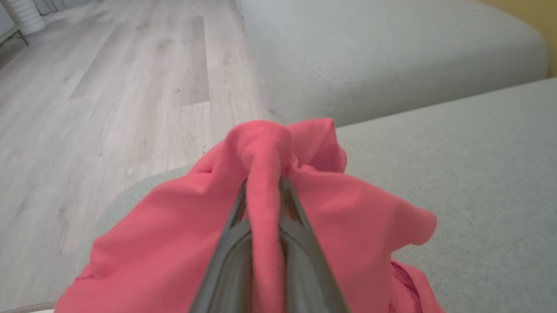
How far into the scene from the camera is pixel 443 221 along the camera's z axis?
25.9 centimetres

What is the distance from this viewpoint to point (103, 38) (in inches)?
77.31

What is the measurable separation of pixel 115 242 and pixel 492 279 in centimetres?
26.9

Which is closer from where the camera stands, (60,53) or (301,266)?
(301,266)

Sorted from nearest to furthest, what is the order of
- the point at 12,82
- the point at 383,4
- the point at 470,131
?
the point at 470,131 < the point at 383,4 < the point at 12,82

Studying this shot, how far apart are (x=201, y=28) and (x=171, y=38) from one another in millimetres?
217

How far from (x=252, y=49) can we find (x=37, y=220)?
120.9 centimetres

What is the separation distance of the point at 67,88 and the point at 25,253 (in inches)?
41.92

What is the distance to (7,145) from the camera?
1.114 m

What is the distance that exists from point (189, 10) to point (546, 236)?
2488mm

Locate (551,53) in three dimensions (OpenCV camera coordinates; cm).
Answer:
(64.4, -24.3, 64.6)

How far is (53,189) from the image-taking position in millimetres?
891

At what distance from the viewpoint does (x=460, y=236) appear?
0.246 metres

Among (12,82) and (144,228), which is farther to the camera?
(12,82)

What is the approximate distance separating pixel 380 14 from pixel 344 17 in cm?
8.6

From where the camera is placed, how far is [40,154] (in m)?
1.042

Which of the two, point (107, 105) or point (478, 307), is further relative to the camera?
point (107, 105)

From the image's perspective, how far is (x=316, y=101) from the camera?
58.4 centimetres

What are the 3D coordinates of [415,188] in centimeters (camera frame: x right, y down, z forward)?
(14.3, 3.4, 29.0)

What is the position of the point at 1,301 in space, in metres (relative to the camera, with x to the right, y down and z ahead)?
(-0.710, 0.374, 0.630)

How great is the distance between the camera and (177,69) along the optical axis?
142.9 cm

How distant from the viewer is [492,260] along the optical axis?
0.228m

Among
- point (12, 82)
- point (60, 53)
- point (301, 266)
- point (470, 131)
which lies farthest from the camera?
point (60, 53)
